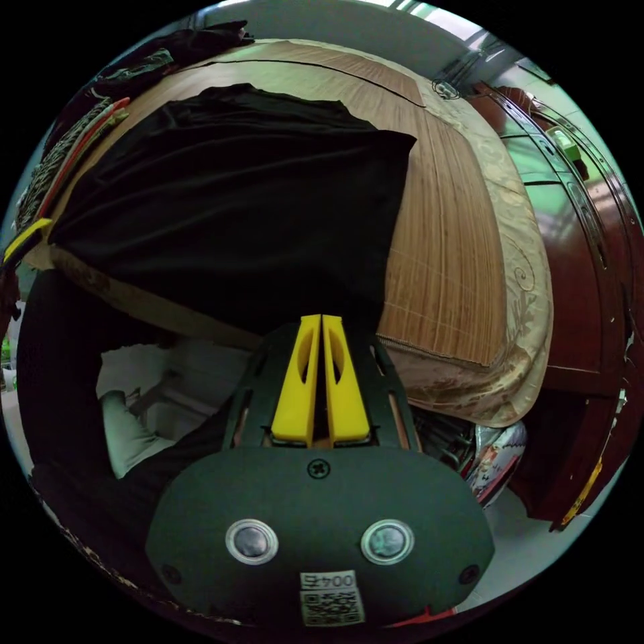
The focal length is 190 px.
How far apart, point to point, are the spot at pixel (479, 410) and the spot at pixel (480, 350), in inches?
8 inches
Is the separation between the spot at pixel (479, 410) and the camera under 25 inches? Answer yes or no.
Yes
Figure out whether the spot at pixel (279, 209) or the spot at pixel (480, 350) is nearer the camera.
The spot at pixel (279, 209)
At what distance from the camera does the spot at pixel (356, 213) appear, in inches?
9 inches
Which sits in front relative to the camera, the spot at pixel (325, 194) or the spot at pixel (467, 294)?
The spot at pixel (325, 194)
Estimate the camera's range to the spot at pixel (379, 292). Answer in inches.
9 inches
